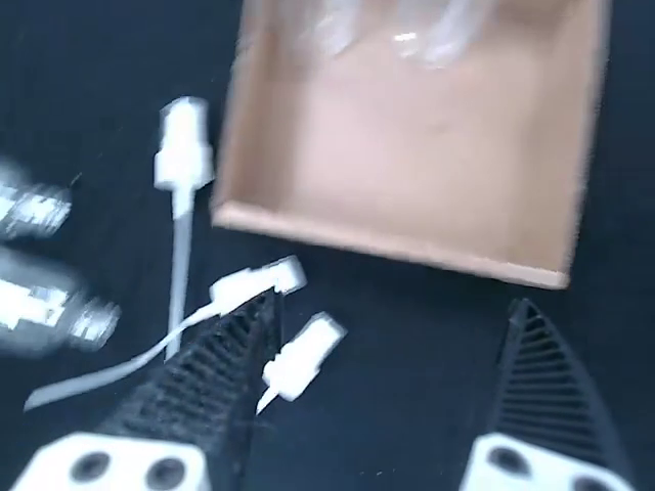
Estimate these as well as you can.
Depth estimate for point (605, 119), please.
about 263 millimeters
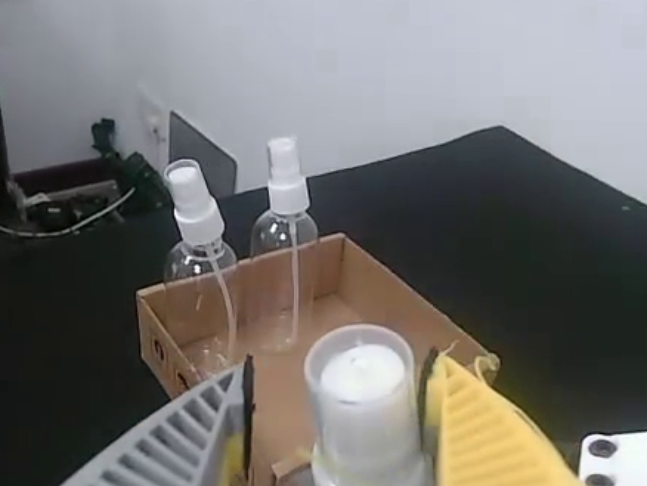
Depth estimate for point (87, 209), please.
about 1623 millimeters
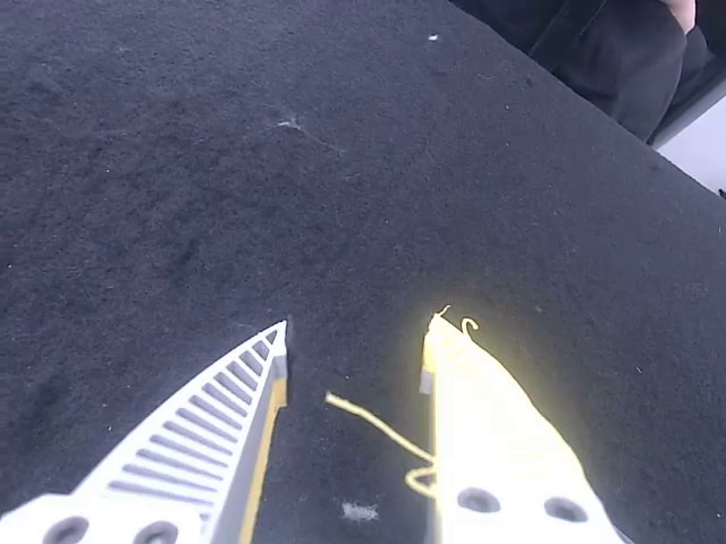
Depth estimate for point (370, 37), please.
about 339 millimeters
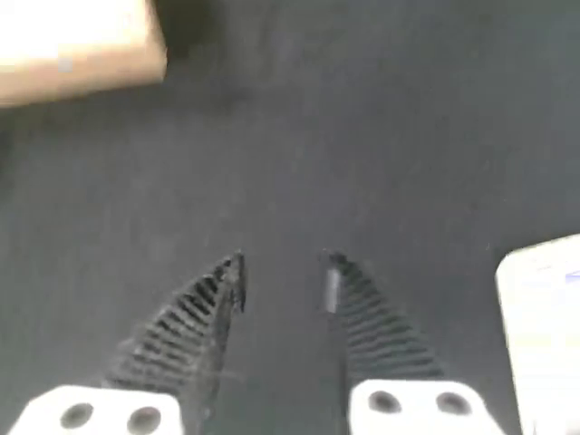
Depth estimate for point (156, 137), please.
about 204 millimeters
